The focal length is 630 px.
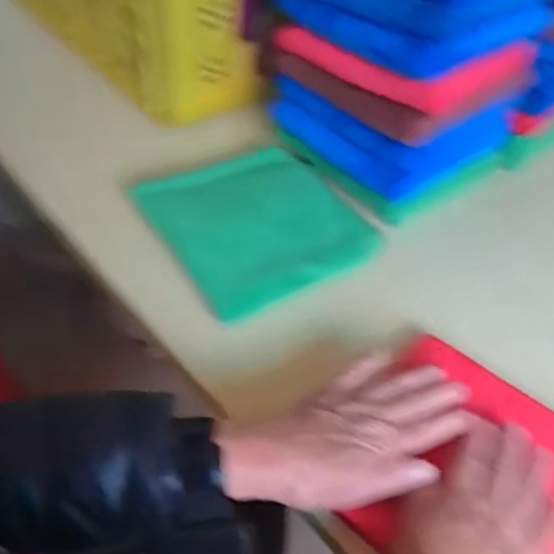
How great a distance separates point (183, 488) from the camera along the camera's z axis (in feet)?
1.21

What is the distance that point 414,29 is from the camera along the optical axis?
1.743 feet

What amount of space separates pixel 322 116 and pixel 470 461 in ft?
1.18

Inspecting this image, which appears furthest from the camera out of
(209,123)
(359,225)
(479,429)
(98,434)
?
(209,123)

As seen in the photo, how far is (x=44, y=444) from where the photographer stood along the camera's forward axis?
1.210ft

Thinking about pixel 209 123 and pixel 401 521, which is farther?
pixel 209 123

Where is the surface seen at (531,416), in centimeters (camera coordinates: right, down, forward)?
(19.4, 10.7, 45.9)

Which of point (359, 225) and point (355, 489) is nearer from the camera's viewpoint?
point (355, 489)

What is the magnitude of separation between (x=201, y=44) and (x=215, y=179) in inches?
6.35

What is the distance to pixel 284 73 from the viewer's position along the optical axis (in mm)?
617

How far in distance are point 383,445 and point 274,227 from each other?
262 millimetres

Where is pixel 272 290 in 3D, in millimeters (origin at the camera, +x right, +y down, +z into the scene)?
(-3, 15, 563)

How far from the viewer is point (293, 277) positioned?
56.6 centimetres

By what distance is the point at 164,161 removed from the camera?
77.9 cm

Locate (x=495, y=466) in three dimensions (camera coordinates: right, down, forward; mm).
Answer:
(147, 128, 401)

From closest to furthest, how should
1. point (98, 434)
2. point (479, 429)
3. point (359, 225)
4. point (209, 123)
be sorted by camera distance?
point (98, 434), point (479, 429), point (359, 225), point (209, 123)

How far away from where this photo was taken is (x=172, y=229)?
574 mm

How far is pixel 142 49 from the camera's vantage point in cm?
71.8

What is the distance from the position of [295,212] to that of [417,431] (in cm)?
26.6

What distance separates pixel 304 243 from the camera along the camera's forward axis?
22.91 inches

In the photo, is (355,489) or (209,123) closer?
(355,489)

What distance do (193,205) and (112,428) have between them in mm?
294

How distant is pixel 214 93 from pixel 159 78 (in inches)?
2.49
